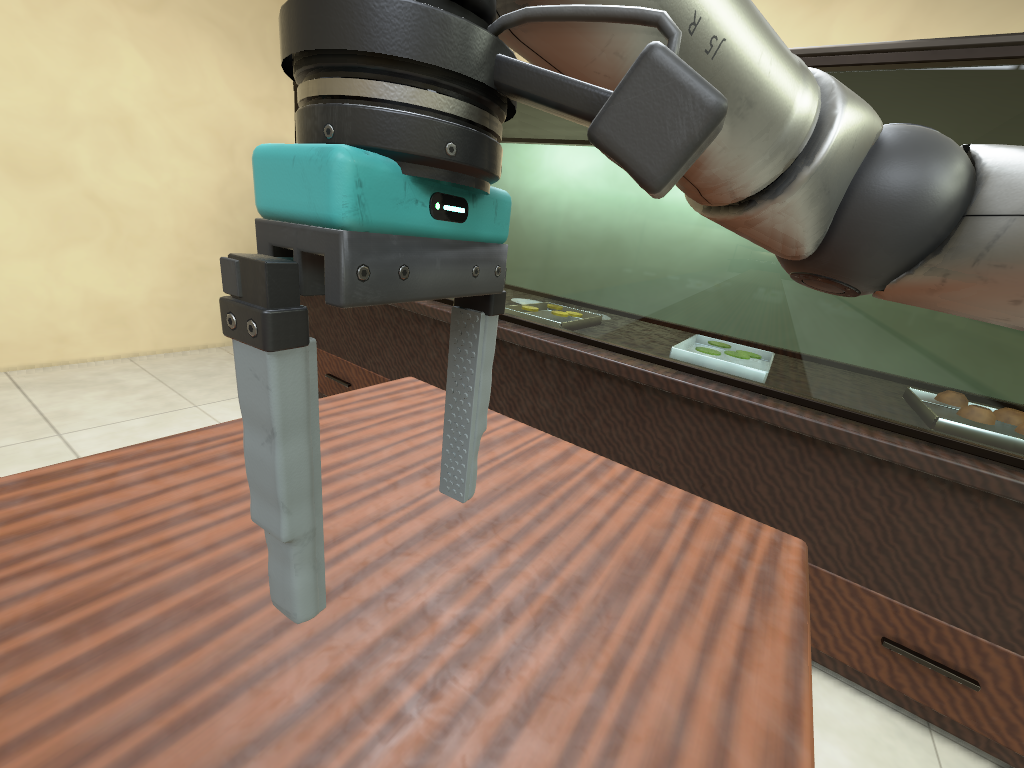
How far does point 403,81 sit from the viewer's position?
0.357 ft

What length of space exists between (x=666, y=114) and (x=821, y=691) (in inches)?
81.93

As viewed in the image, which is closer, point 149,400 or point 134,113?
point 149,400

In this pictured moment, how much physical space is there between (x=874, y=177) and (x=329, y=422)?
39.07 inches

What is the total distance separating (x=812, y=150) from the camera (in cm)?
19.4

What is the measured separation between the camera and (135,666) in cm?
43.3

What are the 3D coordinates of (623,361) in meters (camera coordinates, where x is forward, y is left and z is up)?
(1.698, -0.445, 0.090)

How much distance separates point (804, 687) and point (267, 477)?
68.8 cm

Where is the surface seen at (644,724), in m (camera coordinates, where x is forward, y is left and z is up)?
(0.456, -0.142, -0.365)

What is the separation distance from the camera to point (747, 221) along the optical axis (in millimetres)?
219

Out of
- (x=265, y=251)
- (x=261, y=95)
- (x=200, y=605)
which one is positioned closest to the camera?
(x=265, y=251)

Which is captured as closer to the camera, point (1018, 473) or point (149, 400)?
point (1018, 473)

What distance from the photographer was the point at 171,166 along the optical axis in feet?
10.215

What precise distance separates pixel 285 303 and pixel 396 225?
0.120 feet

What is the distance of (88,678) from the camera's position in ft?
1.367

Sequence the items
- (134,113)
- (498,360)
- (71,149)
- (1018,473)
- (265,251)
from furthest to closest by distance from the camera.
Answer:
(134,113) > (71,149) > (498,360) > (1018,473) > (265,251)

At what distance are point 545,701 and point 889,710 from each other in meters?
1.784

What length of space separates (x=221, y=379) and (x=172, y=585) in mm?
3139

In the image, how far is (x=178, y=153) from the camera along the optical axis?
10.248ft

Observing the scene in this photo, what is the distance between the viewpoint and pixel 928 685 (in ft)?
4.553

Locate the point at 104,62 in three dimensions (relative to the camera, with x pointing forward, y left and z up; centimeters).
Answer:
(269.0, 257.4, 203.1)

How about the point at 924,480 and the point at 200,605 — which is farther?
the point at 924,480

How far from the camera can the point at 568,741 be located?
1.409 ft
